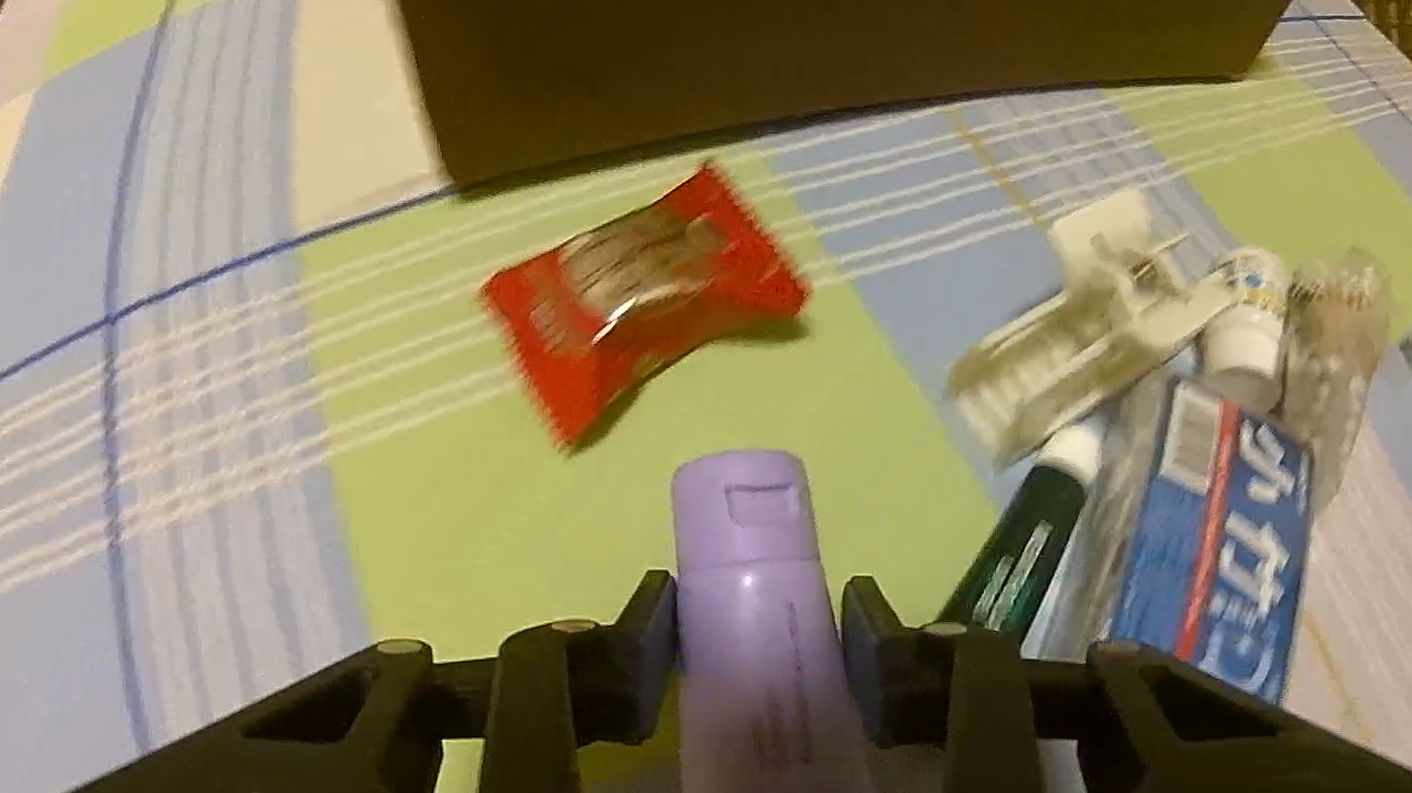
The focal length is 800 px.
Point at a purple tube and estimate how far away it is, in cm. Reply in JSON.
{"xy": [769, 727], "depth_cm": 12.1}
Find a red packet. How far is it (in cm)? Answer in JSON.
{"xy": [609, 307], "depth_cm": 17.8}
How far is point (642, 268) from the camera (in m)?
0.181
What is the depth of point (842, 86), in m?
0.234
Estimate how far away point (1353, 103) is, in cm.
30.7
